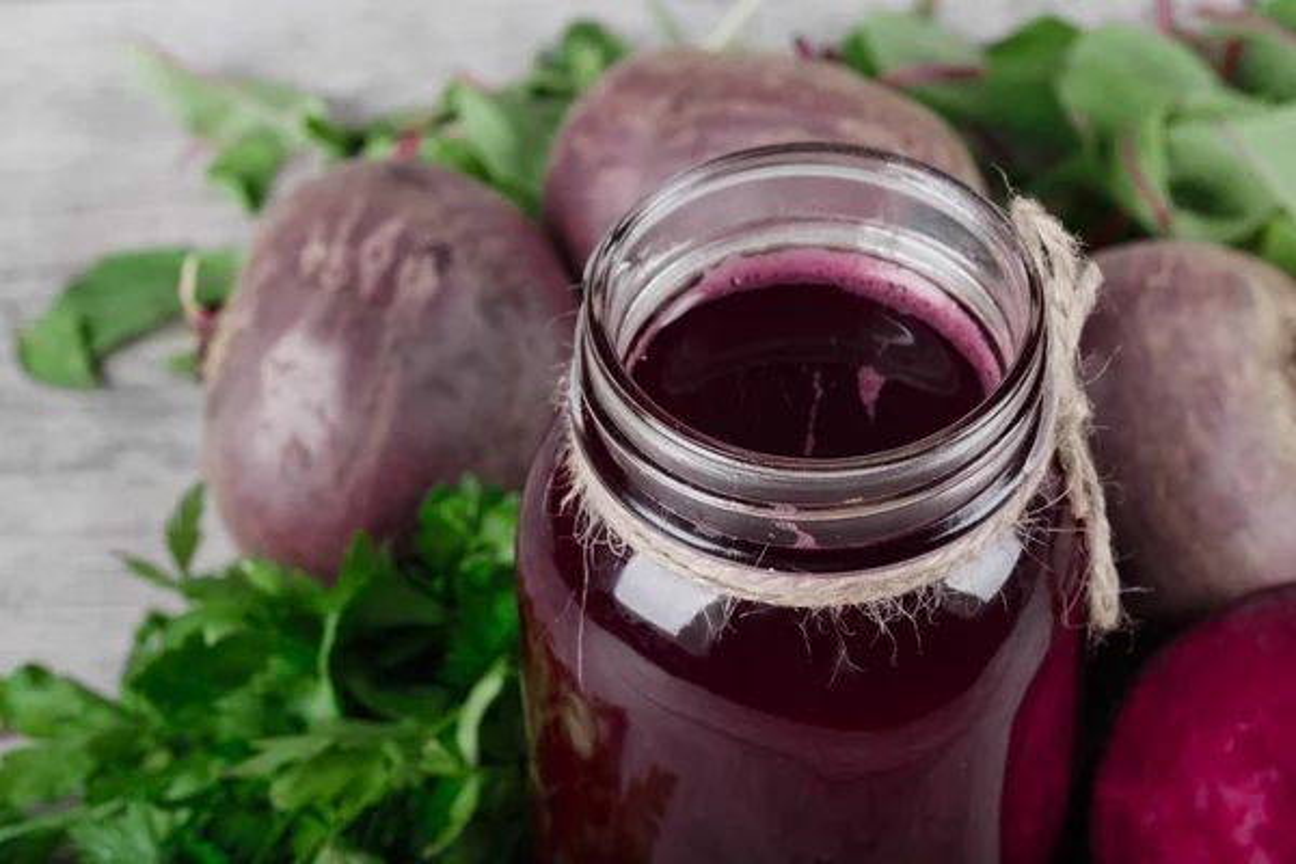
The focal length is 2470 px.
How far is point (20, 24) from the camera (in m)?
0.651
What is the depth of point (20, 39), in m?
0.647
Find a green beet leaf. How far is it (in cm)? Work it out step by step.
Location: (115, 312)
Opposite edges: (20, 361), (234, 251)
Span in pixels = sqrt((234 - 20)**2 + (361 - 251)**2) = 241 px
Actual span ~ 5.5 cm
Distance from the camera = focal length * actual span / span in pixels = 2470 * 5.5 / 241 = 56.4 cm
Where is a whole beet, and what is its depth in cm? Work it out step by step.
Location: (718, 122)
Opposite edges: (554, 152), (938, 117)
Span in pixels = sqrt((938 - 554)**2 + (152 - 117)**2) = 386 px
Actual span ~ 7.8 cm
Distance from the camera = focal length * actual span / span in pixels = 2470 * 7.8 / 386 = 49.9 cm
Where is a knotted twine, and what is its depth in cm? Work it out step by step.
Location: (970, 545)
Opposite edges: (586, 541), (1087, 407)
Span in pixels = sqrt((1087 - 586)**2 + (541 - 407)**2) = 519 px
Actual span ~ 7.7 cm
Distance from the camera = focal length * actual span / span in pixels = 2470 * 7.7 / 519 = 36.6 cm
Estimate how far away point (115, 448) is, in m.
0.553
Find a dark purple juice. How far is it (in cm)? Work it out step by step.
Location: (813, 361)
Opposite edges: (640, 353), (994, 370)
Span in pixels = sqrt((994 - 640)**2 + (370 - 353)**2) = 354 px
Actual span ~ 5.4 cm
Distance from the camera = focal length * actual span / span in pixels = 2470 * 5.4 / 354 = 37.7 cm
